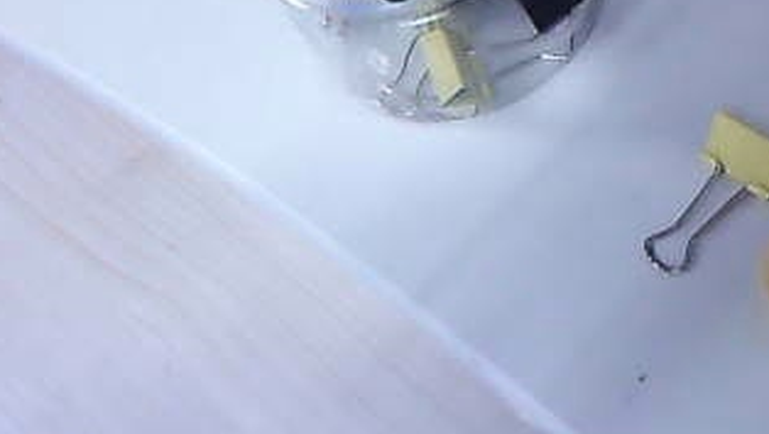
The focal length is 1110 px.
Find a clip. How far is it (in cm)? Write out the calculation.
Location: (748, 158)
Endpoints: (679, 272), (761, 133)
Size in the image = √((761 − 679)² + (272 − 133)²) = 161 px
Real size ≈ 4.5 cm
Distance = focal length × real size ÷ size in the image = 1110 × 4.5 ÷ 161 = 31.0 cm
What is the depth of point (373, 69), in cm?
34.6
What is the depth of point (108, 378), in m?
0.406
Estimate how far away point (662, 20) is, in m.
0.354
